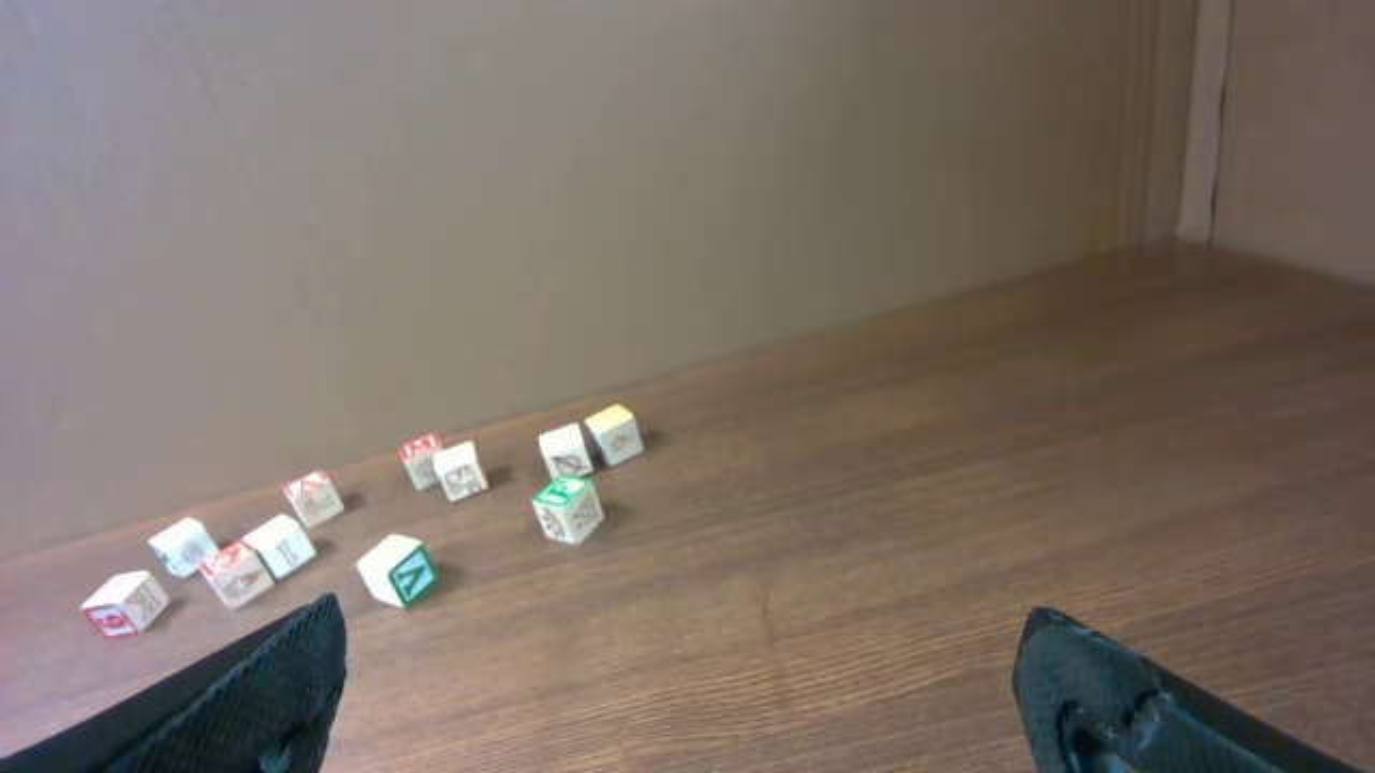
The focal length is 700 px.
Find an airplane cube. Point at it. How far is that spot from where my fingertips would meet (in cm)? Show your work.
Where the fingertips would meet: at (679, 640), depth: about 9.5 cm
Airplane cube: at (125, 604), depth: about 46.0 cm
Forward = object depth - fingertip depth = 46.0 - 9.5 = 36.5 cm
Right of the fingertips: about -37.0 cm
Down from the fingertips: about 11.2 cm
Total distance = sqrt(forward^2 + right^2 + down^2) = sqrt(36.5^2 + (-37.0)^2 + 11.2^2) = 53.2 cm
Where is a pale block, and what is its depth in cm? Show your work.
Pixel: (280, 540)
Opposite edges: (265, 524), (294, 567)
Size in the image = sqrt((294 - 265)^2 + (567 - 524)^2) = 52 px
Actual size: about 3.6 cm
Depth = focal length * actual size / size in the image = 700 * 3.6 / 52 = 48.5 cm
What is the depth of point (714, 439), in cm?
51.4
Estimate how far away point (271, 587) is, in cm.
47.5
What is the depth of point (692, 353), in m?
0.638
